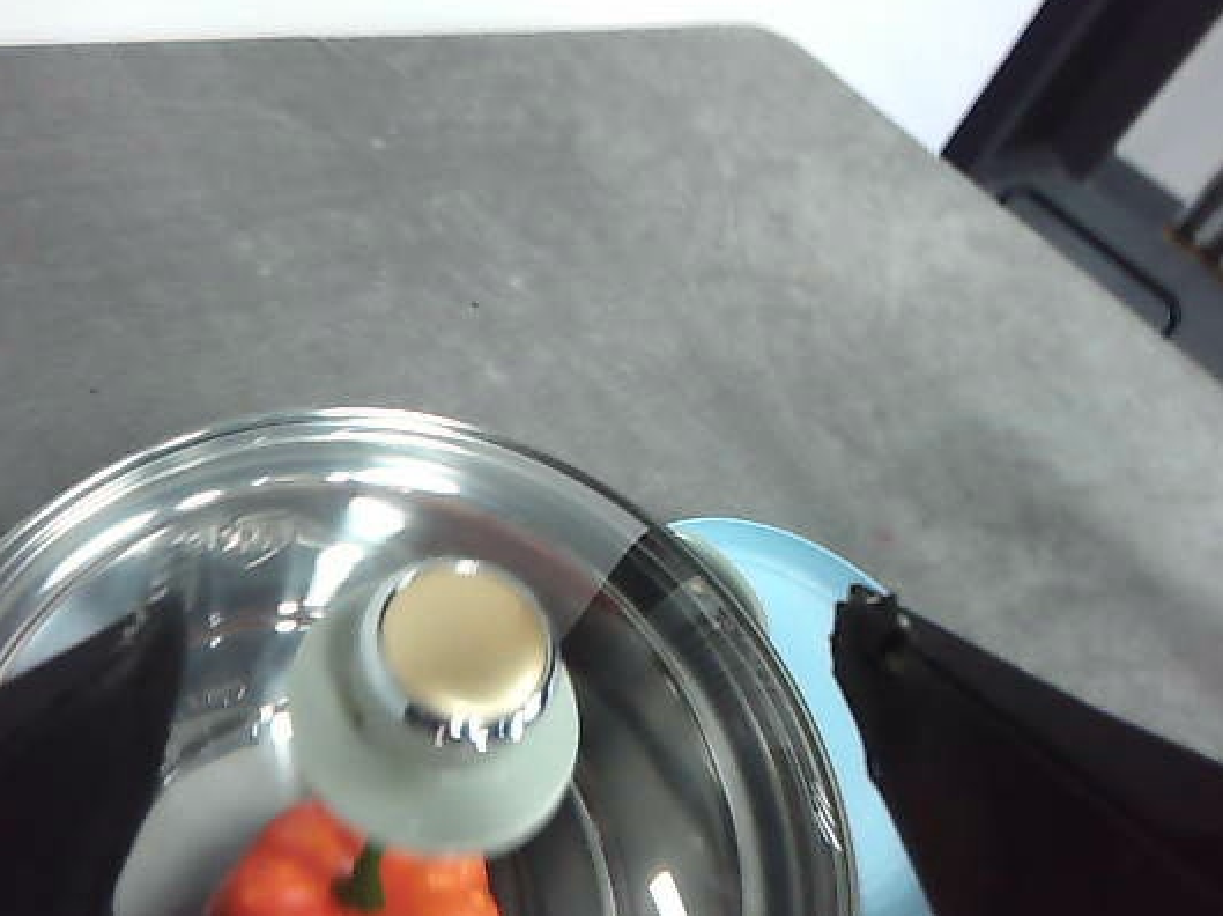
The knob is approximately 6.5 cm in width.
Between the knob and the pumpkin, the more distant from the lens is the pumpkin.
